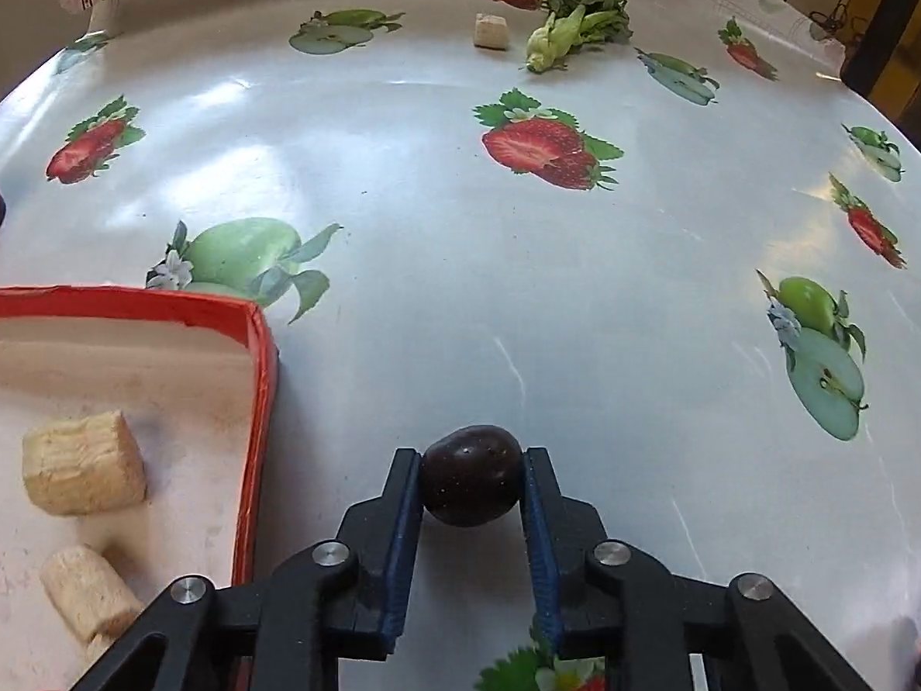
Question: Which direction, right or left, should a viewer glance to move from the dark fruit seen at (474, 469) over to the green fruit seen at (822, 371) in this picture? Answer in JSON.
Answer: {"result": "right"}

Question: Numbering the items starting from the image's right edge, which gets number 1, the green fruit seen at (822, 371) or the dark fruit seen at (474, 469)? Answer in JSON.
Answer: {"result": "the green fruit"}

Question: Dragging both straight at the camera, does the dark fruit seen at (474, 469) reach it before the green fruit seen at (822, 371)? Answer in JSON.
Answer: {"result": "yes"}

